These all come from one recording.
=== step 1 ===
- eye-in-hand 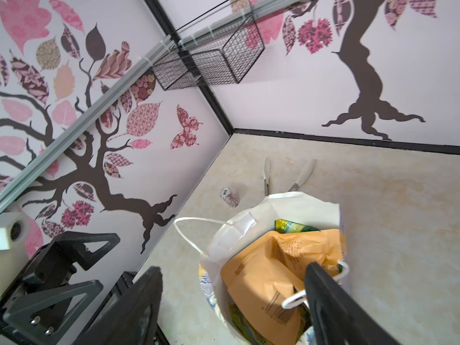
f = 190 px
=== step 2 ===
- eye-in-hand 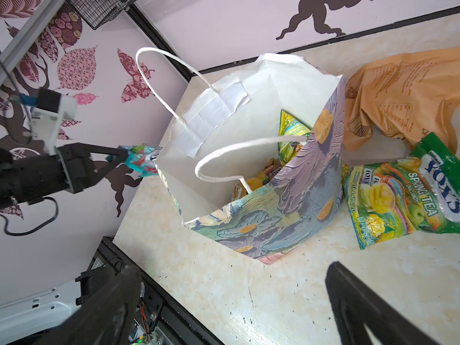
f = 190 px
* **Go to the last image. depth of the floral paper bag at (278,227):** 9.2 inches
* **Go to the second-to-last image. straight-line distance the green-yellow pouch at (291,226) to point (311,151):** 14.6 inches
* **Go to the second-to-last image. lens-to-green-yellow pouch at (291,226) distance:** 14.2 inches
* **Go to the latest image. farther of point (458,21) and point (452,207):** Point (458,21)
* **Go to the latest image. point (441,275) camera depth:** 10.2 inches
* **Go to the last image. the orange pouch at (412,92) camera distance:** 11.5 inches
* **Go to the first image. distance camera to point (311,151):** 25.8 inches
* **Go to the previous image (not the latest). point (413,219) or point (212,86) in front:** Point (413,219)
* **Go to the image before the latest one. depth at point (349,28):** 16.6 inches
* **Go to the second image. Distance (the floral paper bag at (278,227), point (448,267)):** 9.5 inches
